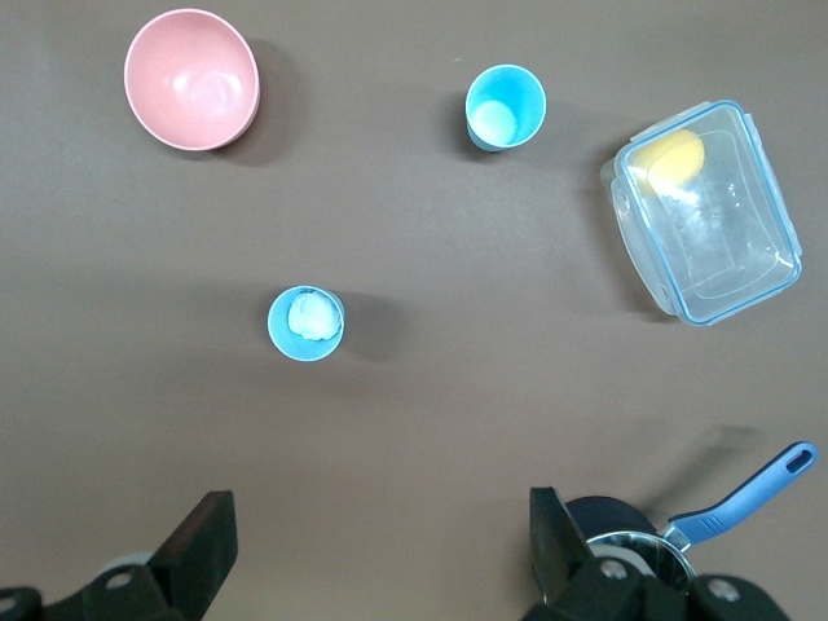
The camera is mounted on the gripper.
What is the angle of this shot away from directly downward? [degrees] About 8 degrees
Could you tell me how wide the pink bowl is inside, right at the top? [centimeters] About 12.4 centimetres
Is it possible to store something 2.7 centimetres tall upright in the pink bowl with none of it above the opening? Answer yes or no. Yes
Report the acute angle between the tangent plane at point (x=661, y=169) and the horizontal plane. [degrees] About 10 degrees
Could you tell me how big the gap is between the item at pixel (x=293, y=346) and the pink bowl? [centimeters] About 16.9 centimetres
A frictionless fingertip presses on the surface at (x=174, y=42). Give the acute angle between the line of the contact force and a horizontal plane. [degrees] About 38 degrees
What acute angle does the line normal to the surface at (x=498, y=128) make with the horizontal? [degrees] About 86 degrees
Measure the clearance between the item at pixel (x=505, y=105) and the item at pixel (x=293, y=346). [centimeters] About 21.4 centimetres
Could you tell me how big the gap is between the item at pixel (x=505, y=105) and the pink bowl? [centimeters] About 21.2 centimetres
